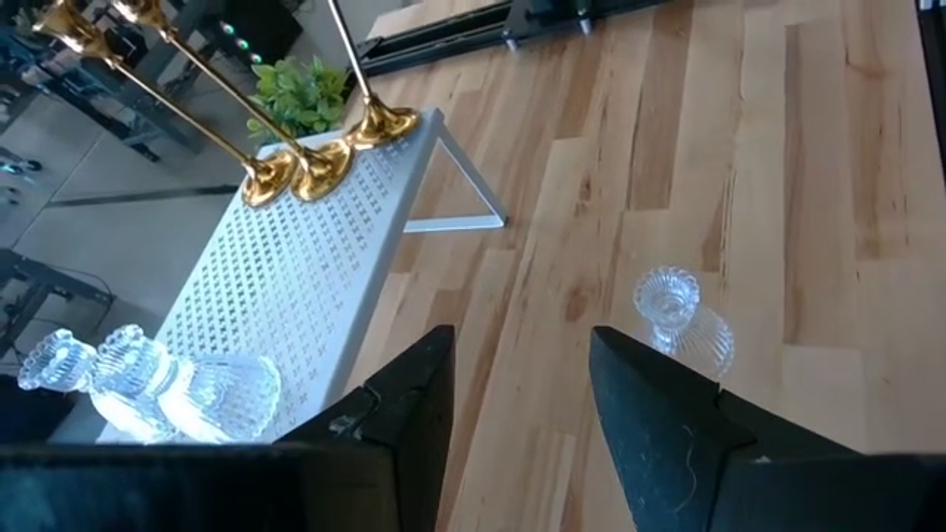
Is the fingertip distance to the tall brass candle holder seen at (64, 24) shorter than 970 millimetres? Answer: Yes.
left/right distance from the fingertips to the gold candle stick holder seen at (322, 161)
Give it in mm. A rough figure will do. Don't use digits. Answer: Left one hundred forty-six millimetres.
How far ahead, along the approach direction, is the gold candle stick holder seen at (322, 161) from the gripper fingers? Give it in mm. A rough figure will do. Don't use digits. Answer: Three hundred twenty-nine millimetres.
